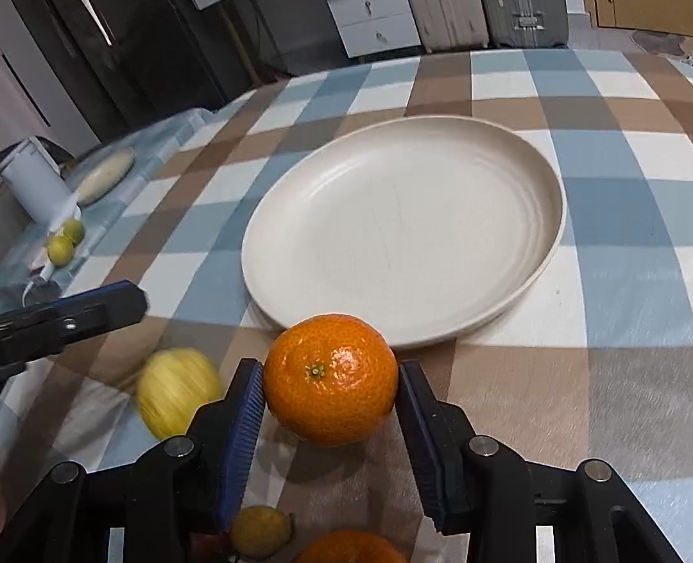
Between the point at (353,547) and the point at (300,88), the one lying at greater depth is the point at (300,88).
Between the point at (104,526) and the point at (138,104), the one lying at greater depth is the point at (138,104).
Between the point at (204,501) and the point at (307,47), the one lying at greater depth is the point at (307,47).
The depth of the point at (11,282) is 689 millimeters.
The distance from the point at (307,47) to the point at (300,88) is 1899 millimeters.
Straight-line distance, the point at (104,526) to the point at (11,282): 979 millimeters.
